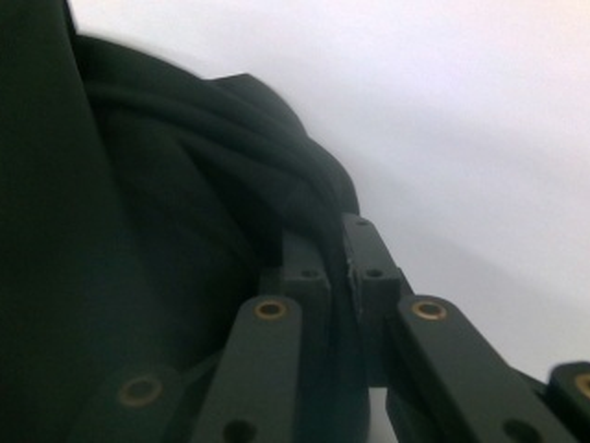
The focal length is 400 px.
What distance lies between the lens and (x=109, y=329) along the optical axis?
0.364ft

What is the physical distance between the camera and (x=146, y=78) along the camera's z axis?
0.16 metres

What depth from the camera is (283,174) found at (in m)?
0.12

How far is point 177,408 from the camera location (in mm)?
53

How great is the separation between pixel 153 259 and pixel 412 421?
9.1 centimetres

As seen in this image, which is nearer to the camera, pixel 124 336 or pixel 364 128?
pixel 124 336

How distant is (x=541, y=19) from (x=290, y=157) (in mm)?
152

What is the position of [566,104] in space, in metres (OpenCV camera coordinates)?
(0.109, -0.047, 0.162)

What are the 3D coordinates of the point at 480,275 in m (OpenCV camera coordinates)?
(0.059, 0.017, 0.129)

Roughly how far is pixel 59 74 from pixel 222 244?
108mm

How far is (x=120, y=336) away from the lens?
110 millimetres

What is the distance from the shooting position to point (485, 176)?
0.15 meters

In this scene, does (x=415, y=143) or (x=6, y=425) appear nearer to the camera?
(x=6, y=425)

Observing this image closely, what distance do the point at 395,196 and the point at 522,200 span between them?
4.4cm

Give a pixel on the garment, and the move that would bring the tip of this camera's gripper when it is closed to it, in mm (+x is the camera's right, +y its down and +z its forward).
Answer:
(83, 240), offset (-76, 0, 16)

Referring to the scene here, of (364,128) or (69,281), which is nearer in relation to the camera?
(69,281)

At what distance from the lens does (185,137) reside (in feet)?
0.47

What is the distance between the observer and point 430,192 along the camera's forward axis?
14.5cm
